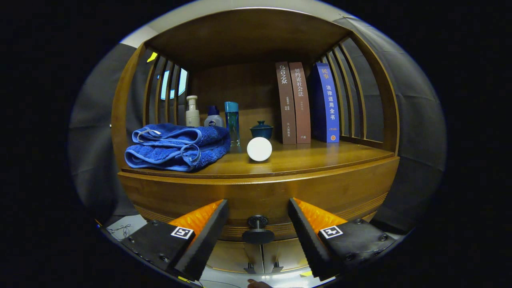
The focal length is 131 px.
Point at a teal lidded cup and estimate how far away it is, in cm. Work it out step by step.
Location: (261, 130)
Edge pixels: (250, 128), (272, 130)
Apparent span = √((272 - 250)² + (130 - 128)²) = 22 px
Physical span ≈ 6.4 cm
Depth = focal length · physical span / apparent span = 131 · 6.4 / 22 = 38.1 cm
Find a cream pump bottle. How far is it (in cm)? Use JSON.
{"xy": [193, 111], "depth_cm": 33.7}
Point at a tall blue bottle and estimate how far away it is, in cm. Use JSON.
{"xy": [232, 123], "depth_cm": 35.4}
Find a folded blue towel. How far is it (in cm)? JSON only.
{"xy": [178, 146], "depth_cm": 15.6}
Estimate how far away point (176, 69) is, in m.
0.309
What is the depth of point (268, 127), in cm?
35.9
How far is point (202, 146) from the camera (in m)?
0.184
